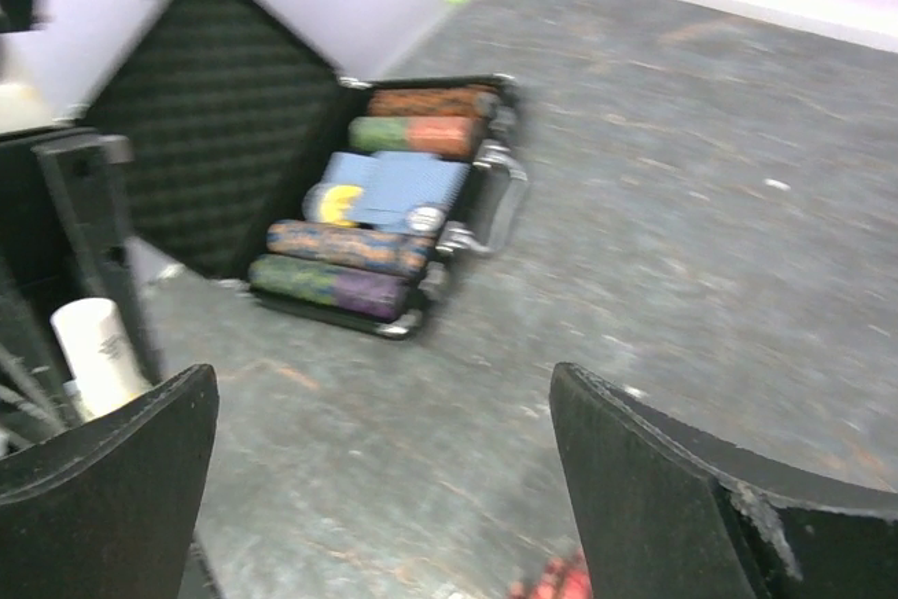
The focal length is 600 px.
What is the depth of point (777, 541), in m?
0.062
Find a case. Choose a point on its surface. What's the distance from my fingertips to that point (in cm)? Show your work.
Where the fingertips would meet: at (384, 373), depth ≈ 15.0 cm
Case: at (234, 109), depth ≈ 64.1 cm
Ahead = object depth - fingertip depth = 64.1 - 15.0 = 49.1 cm
Right of the fingertips ≈ -16.8 cm
Down from the fingertips ≈ -23.1 cm
Distance = √(ahead² + right² + down²) = √(49.1² + (-16.8)² + (-23.1)²) = 56.8 cm
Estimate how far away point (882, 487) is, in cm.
34.2
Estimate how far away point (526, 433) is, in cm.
44.7
